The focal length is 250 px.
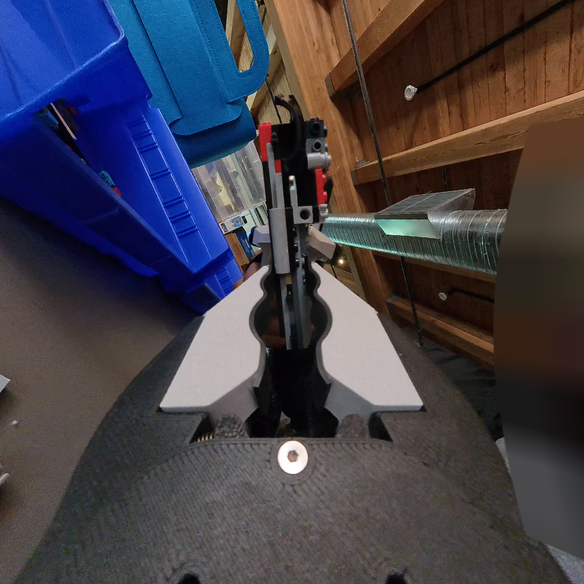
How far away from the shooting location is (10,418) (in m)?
0.09

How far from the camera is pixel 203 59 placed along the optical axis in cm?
41.6

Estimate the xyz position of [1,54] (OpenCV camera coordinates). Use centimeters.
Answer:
(-12.9, -10.6, 10.9)

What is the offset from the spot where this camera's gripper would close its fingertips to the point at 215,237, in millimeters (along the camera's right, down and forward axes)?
(-96, -52, 155)

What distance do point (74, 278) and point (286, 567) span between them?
200 millimetres

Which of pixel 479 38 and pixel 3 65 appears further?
pixel 479 38

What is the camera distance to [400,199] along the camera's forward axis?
11.531 feet

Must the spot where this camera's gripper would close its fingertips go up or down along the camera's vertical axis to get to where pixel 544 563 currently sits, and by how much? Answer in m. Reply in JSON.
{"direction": "down", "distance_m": 0.061}

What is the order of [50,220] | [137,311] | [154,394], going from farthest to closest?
1. [137,311]
2. [50,220]
3. [154,394]

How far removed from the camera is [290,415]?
0.25 metres

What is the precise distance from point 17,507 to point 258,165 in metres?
1.81

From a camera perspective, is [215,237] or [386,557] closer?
[386,557]

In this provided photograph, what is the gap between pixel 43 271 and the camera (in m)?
0.14

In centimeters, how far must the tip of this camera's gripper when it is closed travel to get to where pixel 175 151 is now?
30.2

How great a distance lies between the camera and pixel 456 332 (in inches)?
136.50

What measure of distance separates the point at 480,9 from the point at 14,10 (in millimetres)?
3116

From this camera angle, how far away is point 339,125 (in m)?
3.62

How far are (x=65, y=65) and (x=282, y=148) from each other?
0.10 metres

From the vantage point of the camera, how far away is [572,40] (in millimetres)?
1555

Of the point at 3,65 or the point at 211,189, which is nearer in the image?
the point at 3,65

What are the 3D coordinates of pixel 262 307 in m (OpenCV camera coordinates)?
(-0.012, 0.006, 0.102)

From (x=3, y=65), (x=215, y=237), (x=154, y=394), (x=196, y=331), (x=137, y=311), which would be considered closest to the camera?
(x=154, y=394)

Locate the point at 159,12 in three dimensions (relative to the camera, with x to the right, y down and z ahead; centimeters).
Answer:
(-20.7, -43.7, 38.2)

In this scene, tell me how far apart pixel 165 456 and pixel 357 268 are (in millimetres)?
4538

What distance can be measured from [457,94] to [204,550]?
130.22 inches

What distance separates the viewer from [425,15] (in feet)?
7.12

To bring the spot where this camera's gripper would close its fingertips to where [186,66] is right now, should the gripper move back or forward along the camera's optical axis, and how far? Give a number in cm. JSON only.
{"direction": "forward", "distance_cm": 26.0}
